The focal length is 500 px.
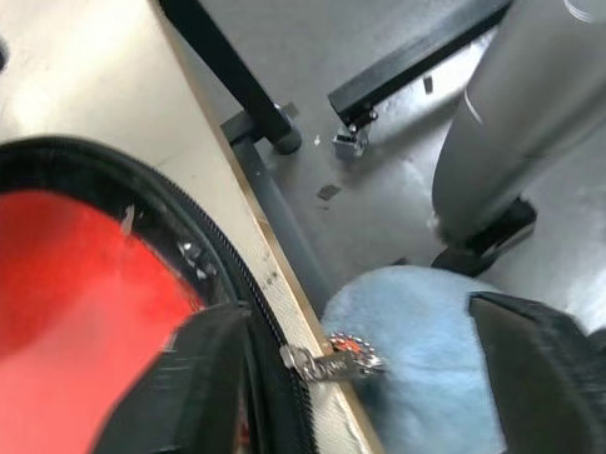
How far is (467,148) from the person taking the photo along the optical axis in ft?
1.352

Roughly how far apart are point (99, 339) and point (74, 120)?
104 mm

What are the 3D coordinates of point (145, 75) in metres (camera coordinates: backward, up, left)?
(-0.206, 0.062, 0.064)

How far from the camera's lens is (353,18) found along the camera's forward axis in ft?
3.502

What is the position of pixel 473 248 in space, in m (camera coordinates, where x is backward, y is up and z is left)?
(-0.611, -0.027, -0.213)

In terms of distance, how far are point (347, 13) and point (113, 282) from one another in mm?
1048

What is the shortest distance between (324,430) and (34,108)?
0.187 meters

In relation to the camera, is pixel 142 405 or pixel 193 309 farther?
pixel 193 309

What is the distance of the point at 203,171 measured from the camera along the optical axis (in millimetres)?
180

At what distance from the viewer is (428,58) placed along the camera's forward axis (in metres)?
0.851

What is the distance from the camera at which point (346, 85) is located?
86.9cm

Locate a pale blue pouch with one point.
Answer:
(427,374)

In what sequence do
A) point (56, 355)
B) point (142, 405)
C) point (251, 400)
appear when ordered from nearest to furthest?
point (142, 405) → point (251, 400) → point (56, 355)

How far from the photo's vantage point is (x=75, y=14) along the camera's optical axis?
232 millimetres

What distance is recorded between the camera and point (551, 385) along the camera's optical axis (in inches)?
2.77

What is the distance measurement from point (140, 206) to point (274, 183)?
0.858m

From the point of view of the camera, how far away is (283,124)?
94.9cm

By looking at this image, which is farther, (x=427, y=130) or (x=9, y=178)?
(x=427, y=130)
